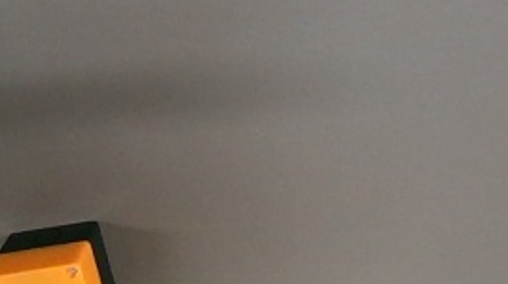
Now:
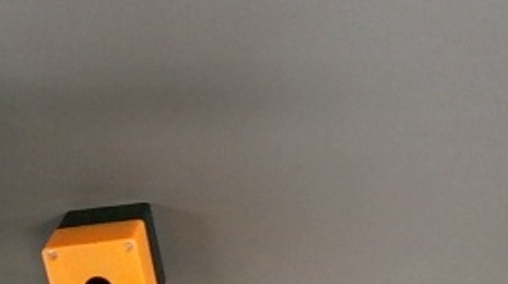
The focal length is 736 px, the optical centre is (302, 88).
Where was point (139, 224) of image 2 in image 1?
[85, 246]
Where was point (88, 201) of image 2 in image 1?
[30, 222]
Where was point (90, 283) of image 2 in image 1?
out of view
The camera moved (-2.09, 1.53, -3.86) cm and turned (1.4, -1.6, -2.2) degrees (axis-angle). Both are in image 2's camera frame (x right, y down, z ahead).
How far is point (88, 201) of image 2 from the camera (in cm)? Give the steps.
Same point in image 1: (30, 222)
Lens distortion: small
With the camera's turn undone = (30, 222) rotated by (-1.4, 1.6, 2.2) degrees = (47, 229)
Shift in x = 47 - 88 = -41 px
Pixels from centre = 47 - 302 = -255 px
Depth = (focal length · move right - pixels from centre · move ahead) / shift = (736 · (-2.09) - (-255) · (-3.86)) / (-41) = (-1538.24 - 984.3) / (-41) = -2522.54 / (-41) = 61.5 cm
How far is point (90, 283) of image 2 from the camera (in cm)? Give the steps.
Same point in image 1: out of view, so can't triangulate
Depth ≈ 56.3 cm
